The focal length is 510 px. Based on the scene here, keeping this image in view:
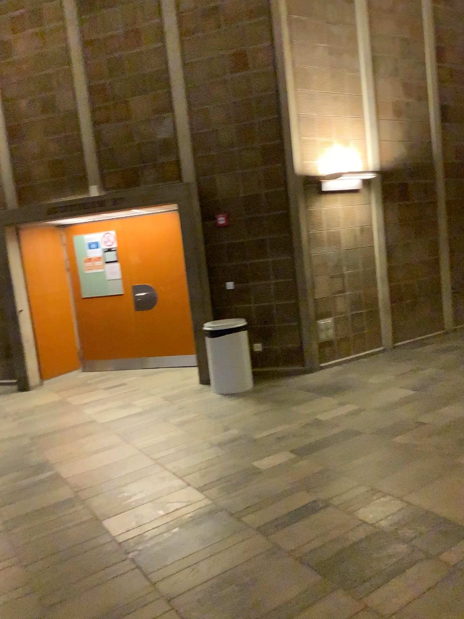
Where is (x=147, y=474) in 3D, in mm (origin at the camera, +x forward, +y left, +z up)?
(3523, 573, -1174)

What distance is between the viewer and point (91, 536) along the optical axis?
2.80 metres

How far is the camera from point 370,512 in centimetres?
270

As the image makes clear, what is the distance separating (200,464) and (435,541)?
166 cm

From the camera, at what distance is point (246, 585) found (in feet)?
7.39

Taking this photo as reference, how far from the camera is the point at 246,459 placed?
141 inches

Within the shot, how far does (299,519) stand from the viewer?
107 inches

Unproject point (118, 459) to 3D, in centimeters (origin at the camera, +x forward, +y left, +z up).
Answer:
(384, 84, -117)

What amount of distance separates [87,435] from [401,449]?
261 centimetres

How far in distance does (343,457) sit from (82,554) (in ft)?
5.64

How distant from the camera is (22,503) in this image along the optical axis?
331cm

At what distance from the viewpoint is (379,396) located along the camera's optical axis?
4566mm

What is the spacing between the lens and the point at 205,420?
178 inches

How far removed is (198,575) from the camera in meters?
2.36

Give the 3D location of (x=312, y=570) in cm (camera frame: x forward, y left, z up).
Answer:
(230, -36, -120)
